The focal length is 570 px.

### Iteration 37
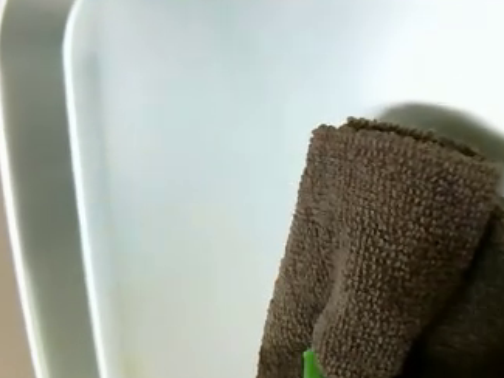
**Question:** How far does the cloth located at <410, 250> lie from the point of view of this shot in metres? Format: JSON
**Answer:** {"answer_m": 0.119}


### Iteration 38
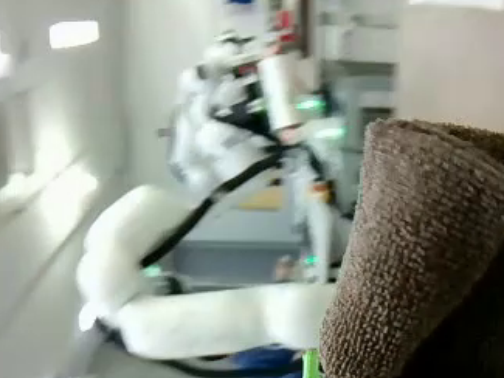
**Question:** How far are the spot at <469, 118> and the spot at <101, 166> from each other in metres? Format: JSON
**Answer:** {"answer_m": 4.718}

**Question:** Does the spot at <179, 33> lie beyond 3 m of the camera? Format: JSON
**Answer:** {"answer": true}

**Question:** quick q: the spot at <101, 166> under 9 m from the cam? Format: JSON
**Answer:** {"answer": true}


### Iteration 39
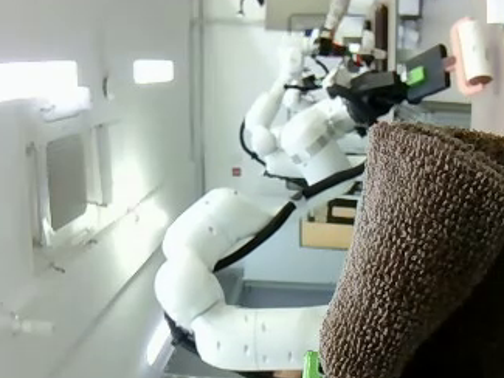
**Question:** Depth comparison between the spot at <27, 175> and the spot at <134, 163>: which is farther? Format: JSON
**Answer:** {"answer": "spot at <134, 163>"}


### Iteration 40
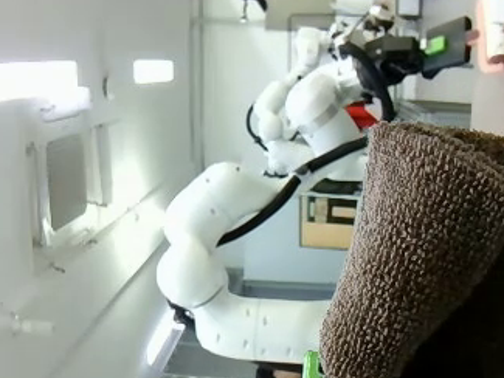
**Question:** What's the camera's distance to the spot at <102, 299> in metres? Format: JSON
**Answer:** {"answer_m": 3.658}

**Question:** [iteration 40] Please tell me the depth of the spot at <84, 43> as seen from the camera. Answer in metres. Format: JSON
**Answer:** {"answer_m": 3.451}

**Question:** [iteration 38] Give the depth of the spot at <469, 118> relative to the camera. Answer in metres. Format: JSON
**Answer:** {"answer_m": 0.683}


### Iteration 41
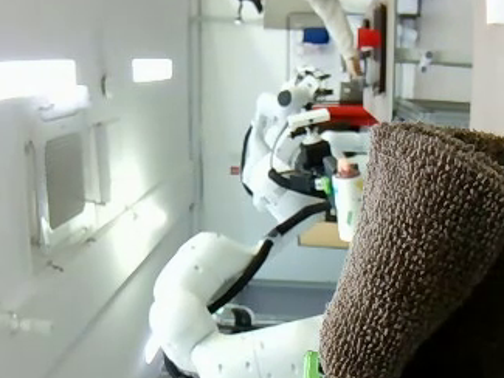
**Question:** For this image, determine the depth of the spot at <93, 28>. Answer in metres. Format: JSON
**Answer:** {"answer_m": 3.572}

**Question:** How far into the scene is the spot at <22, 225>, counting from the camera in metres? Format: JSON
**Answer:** {"answer_m": 2.767}

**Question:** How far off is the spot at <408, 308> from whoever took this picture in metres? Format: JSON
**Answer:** {"answer_m": 0.108}

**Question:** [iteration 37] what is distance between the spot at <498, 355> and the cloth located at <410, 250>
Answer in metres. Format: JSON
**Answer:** {"answer_m": 0.039}

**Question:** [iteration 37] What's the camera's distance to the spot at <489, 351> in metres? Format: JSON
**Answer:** {"answer_m": 0.127}

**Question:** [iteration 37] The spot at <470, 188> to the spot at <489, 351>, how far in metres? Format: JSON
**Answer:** {"answer_m": 0.042}

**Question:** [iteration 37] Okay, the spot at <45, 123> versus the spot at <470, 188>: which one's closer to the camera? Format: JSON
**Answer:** {"answer": "spot at <470, 188>"}

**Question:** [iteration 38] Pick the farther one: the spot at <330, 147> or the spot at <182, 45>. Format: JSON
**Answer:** {"answer": "spot at <182, 45>"}

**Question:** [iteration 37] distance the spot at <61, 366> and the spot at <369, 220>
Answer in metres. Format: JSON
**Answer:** {"answer_m": 0.168}

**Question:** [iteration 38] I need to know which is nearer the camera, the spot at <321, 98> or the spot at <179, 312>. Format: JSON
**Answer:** {"answer": "spot at <179, 312>"}

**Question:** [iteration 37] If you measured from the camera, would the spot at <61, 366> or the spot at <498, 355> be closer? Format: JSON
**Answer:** {"answer": "spot at <498, 355>"}

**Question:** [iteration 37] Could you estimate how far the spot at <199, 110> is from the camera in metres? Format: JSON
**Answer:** {"answer_m": 0.177}

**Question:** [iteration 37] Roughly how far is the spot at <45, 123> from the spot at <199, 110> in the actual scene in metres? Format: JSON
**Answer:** {"answer_m": 0.071}

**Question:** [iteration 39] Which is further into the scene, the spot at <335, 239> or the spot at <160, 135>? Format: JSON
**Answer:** {"answer": "spot at <160, 135>"}

